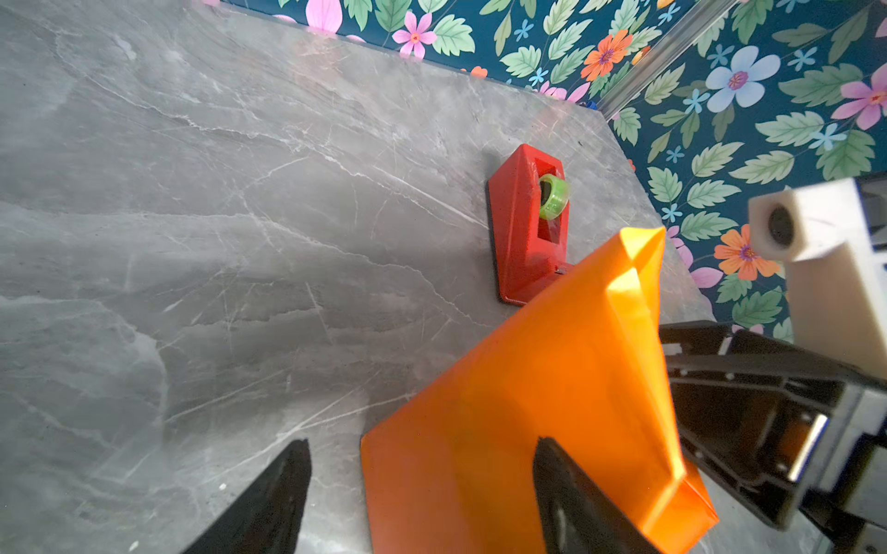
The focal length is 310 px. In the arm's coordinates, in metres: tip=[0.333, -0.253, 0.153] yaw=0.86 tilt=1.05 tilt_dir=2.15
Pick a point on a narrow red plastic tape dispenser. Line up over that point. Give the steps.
Narrow red plastic tape dispenser: pixel (520, 229)
Where the gripper would land: (336, 460)
Offset right in the image ≈ 0.145 m
Offset up in the image ≈ 0.191 m
Image right, in the arm's axes = (cos(yaw), sin(yaw)) = (cos(0.86), sin(0.86)) = (0.652, 0.758)
Image up, in the arm's axes = (-sin(yaw), cos(yaw)) = (-0.758, 0.652)
Move = offset right · image right + offset up · image up = 0.145 · (0.652, 0.758) + 0.191 · (-0.758, 0.652) = (-0.050, 0.234) m
New position = tip + move = (0.333, -0.253) + (-0.050, 0.234) = (0.283, -0.019) m
Length of the move = √((-0.050)² + 0.234²) = 0.239 m
Lined up before the move (within 0.02 m)? 0.239 ≥ 0.02, so no
